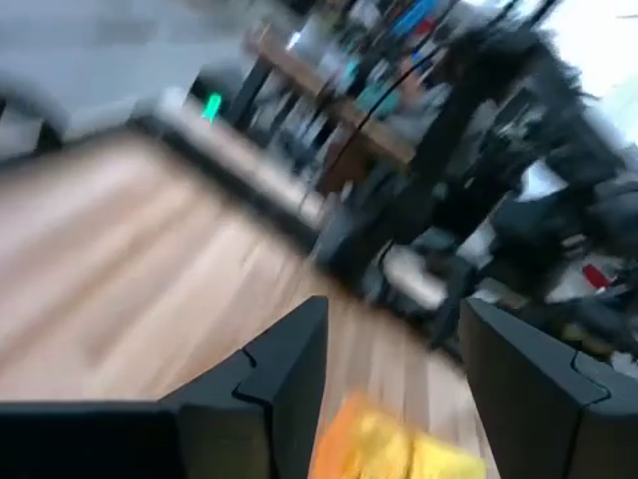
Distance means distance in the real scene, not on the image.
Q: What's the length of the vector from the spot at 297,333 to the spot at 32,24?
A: 2.774 metres
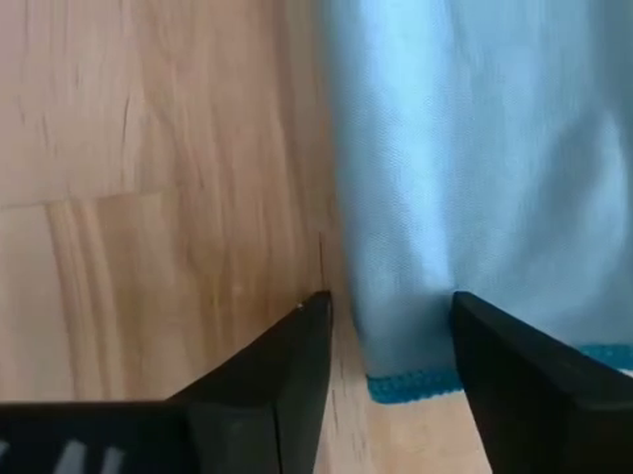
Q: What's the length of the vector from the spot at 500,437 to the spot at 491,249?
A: 0.047 metres
